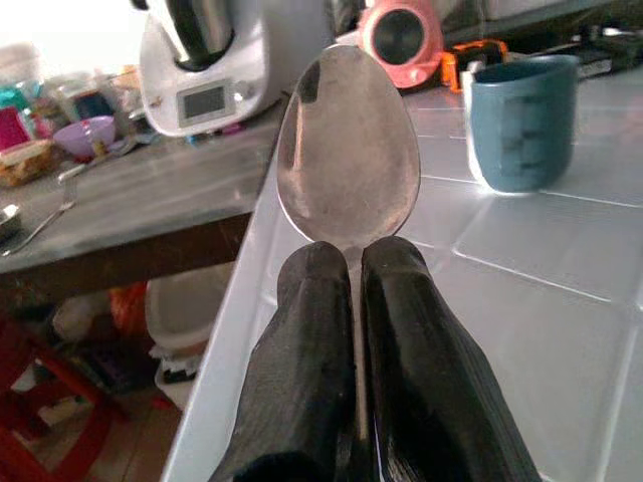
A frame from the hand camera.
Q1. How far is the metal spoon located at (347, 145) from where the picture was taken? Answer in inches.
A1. 5.1

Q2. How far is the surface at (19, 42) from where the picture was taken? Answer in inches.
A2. 39.2

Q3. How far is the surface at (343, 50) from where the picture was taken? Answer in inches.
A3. 5.2

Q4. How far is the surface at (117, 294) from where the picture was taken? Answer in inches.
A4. 43.5

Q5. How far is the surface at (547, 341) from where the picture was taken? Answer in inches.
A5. 7.8

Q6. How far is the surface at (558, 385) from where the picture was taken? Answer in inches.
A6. 6.9

